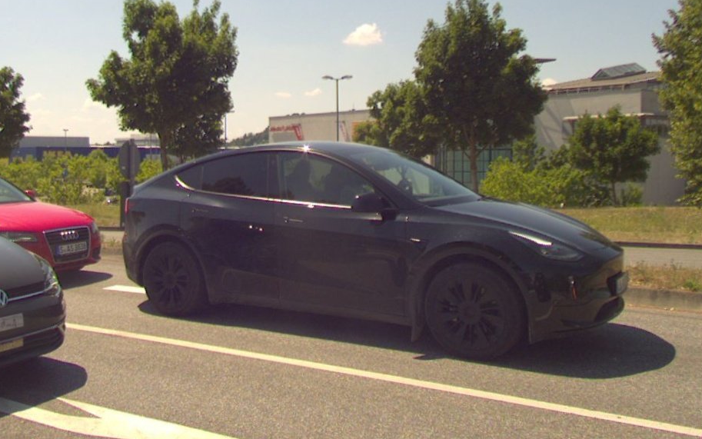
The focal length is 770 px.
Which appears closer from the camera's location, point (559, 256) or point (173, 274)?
point (559, 256)

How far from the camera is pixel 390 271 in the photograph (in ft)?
20.2

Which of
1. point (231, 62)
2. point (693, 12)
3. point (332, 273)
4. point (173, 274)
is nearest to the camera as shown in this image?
point (332, 273)

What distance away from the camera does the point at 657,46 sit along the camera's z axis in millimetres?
27046

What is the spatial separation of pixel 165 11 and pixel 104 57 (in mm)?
2900

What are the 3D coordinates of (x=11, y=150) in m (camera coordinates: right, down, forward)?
(-17.38, -3.35, 37.17)

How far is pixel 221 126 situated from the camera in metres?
39.5

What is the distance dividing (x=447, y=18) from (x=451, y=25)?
15.1 inches

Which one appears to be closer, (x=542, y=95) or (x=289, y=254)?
(x=289, y=254)

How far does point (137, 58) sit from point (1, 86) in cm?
1347

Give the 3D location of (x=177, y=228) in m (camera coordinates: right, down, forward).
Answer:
(-1.61, 0.09, 7.01)

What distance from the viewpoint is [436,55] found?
97.6 feet

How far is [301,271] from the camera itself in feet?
21.5

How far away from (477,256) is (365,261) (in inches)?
35.0

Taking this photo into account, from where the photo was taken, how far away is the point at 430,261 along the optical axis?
5971mm

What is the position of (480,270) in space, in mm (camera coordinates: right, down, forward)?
(899, 347, 5759)

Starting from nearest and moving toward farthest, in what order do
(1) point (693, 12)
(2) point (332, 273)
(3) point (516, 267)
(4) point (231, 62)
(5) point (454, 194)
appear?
1. (3) point (516, 267)
2. (2) point (332, 273)
3. (5) point (454, 194)
4. (1) point (693, 12)
5. (4) point (231, 62)

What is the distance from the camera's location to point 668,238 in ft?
50.0

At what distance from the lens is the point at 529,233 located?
5.77 metres

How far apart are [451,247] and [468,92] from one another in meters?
24.6

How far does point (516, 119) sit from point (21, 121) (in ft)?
77.9

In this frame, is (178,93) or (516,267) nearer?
(516,267)

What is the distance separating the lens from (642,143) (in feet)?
137
